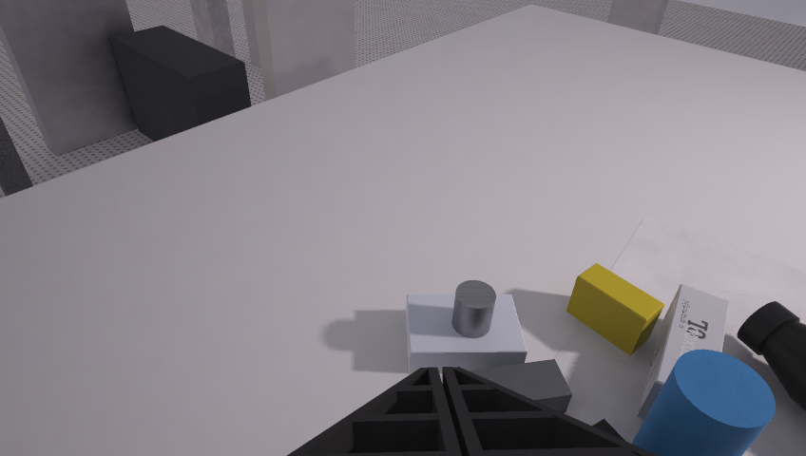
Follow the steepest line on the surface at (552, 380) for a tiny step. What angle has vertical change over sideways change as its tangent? 0 deg.
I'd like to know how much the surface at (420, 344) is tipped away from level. 0 deg.
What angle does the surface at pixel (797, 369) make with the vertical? 18 deg.
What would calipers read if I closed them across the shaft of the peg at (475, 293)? 0.9 inches.
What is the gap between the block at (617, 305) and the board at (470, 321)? 1.5 inches.
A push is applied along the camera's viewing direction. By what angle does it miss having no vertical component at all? 38 deg.
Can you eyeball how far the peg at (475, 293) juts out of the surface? 0.9 inches.
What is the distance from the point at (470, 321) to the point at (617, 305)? 3.5 inches.
